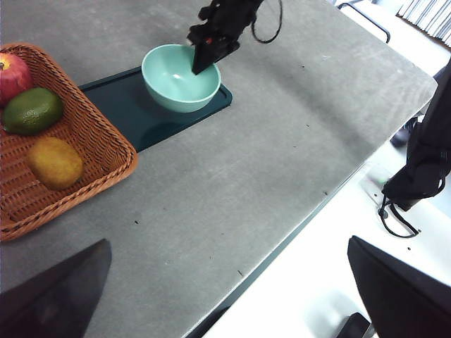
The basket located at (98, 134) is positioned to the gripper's left.
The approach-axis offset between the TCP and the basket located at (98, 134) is 33 centimetres.
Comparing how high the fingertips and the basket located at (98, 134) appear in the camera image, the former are lower.
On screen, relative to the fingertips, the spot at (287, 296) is lower.
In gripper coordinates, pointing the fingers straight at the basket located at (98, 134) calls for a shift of 19 centimetres left and 4 centimetres down.
